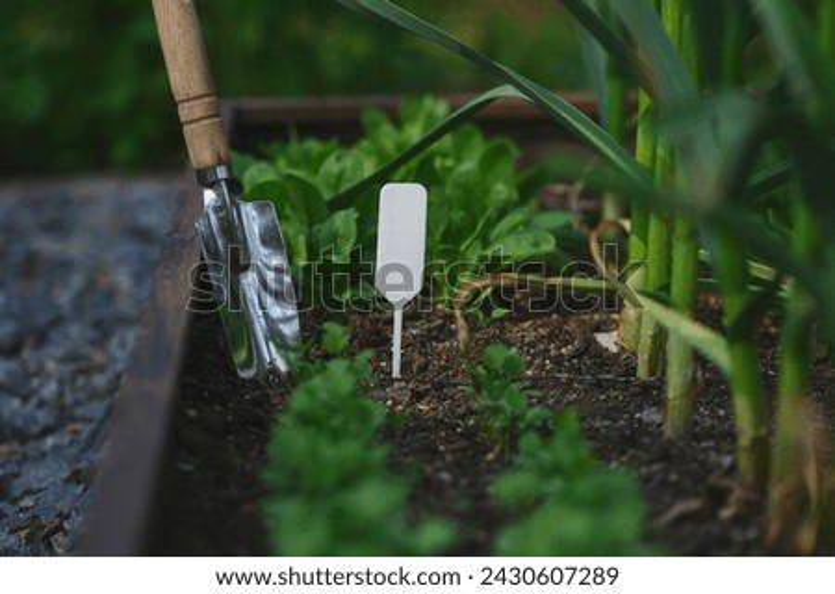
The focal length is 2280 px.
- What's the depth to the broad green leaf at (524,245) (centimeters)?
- approximately 142.2 cm
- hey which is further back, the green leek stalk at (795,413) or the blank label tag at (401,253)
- the blank label tag
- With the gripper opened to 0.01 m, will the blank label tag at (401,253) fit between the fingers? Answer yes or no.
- no
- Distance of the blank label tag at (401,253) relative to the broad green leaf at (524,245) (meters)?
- approximately 0.171 m
